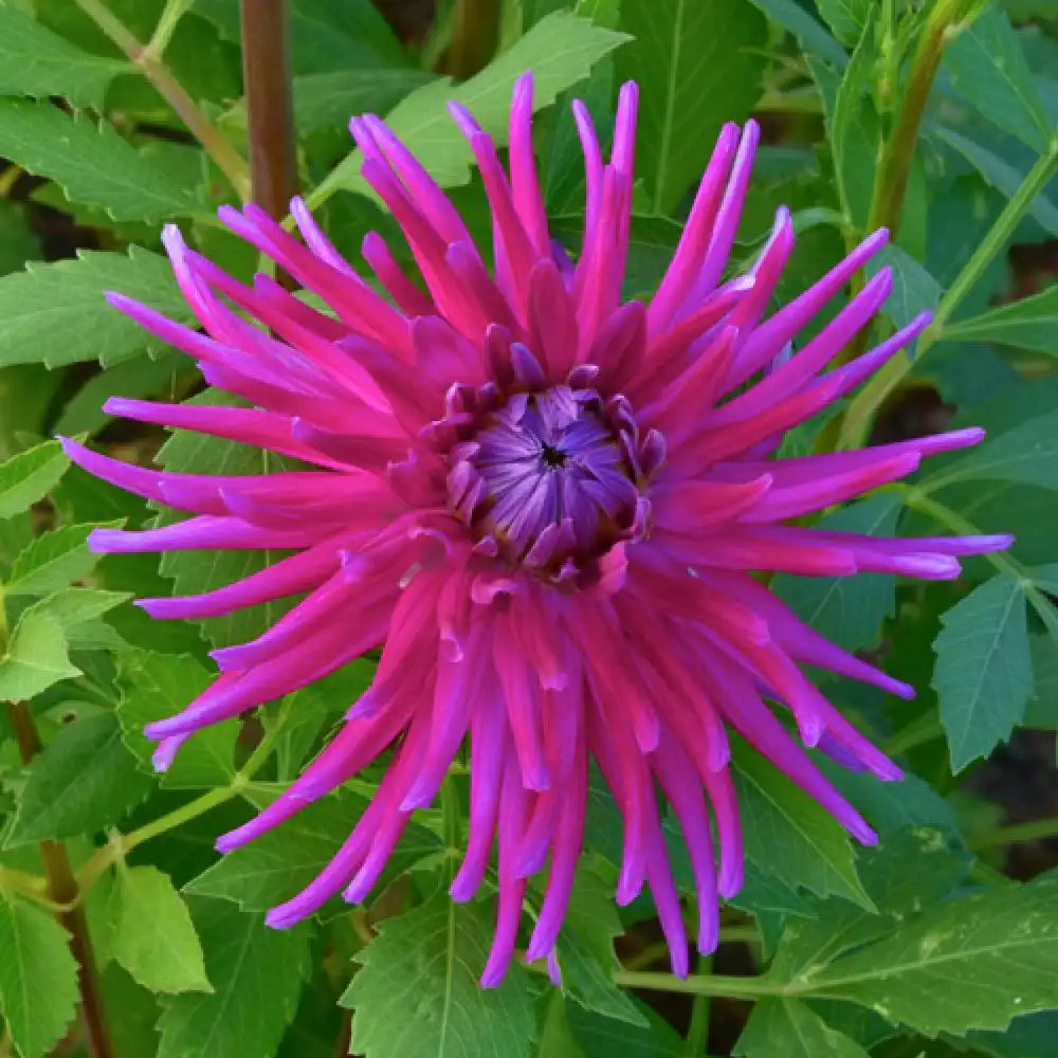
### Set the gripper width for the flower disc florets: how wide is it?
approx. 30 millimeters

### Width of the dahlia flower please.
approx. 122 millimeters

